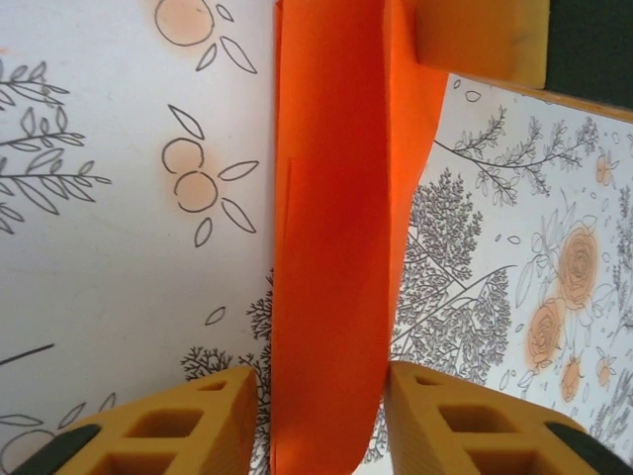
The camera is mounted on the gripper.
Is the spot at pixel (531, 427) or the spot at pixel (231, 298) the nearer one?
the spot at pixel (531, 427)
I'm trying to figure out if the spot at pixel (420, 345) or the spot at pixel (501, 42) is closer to the camera. Which?
the spot at pixel (501, 42)
Out of the spot at pixel (499, 141) and the spot at pixel (161, 47), which is closer in?
the spot at pixel (161, 47)
For this image, determine the depth of the spot at pixel (574, 185). I need it in m.
about 0.181 metres
Measure how far the spot at pixel (531, 427) and the spot at pixel (161, 47) are from each other. I need it in m.
about 0.098 metres
how far is the spot at pixel (231, 298) from the spot at pixel (420, 345) in real life
I need it in m.
about 0.069 metres
